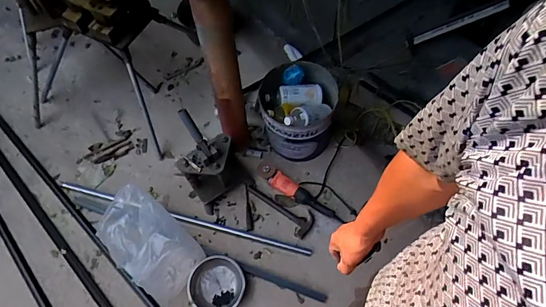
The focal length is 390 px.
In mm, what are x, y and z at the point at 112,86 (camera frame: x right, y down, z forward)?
(-792, -330, 1900)

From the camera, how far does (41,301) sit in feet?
4.511

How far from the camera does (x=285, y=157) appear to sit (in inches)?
65.42

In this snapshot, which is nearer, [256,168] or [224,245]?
[224,245]

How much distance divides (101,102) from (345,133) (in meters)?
1.151

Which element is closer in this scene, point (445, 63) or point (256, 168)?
point (256, 168)

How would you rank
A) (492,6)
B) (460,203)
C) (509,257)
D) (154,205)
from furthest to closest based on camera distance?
(492,6) > (154,205) > (460,203) > (509,257)

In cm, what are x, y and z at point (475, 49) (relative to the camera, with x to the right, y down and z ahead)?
(103.3, -52.9, 196.4)

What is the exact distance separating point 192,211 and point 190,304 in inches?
14.24

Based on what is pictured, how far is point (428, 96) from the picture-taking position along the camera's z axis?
187.0 cm

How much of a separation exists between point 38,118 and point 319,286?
141.8 cm

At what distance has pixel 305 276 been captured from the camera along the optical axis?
4.664 ft

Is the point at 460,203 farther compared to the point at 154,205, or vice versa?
the point at 154,205

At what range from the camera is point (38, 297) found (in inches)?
54.19

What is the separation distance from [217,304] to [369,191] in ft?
2.363

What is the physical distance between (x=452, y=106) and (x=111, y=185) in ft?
5.006

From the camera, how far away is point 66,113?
70.87 inches

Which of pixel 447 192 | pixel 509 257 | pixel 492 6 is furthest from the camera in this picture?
pixel 492 6

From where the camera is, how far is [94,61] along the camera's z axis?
2.018m

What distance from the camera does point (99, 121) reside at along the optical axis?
177.3cm

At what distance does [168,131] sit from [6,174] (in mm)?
681

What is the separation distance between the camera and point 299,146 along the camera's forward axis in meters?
1.523

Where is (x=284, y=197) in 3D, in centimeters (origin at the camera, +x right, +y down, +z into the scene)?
(4.6, 17.7, 154.8)
